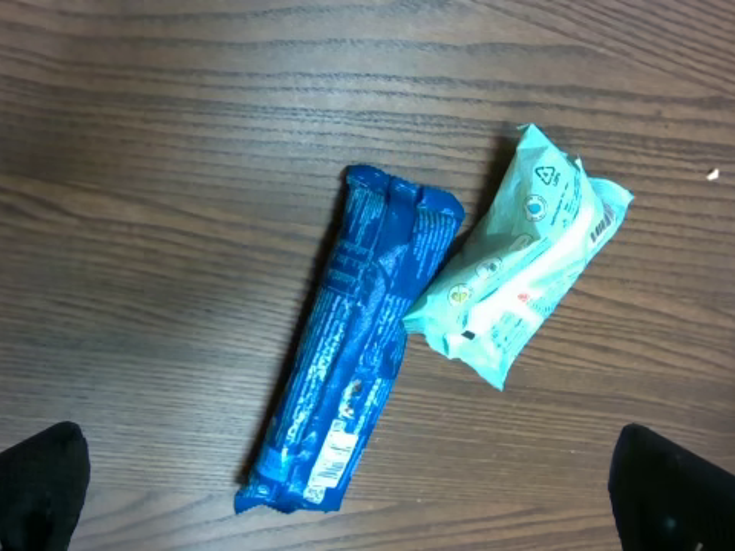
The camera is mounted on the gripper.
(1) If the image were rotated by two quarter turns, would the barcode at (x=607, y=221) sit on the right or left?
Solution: Left.
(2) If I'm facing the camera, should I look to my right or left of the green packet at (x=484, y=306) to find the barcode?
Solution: Left.
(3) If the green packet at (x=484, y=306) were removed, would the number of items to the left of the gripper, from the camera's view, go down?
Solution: No.
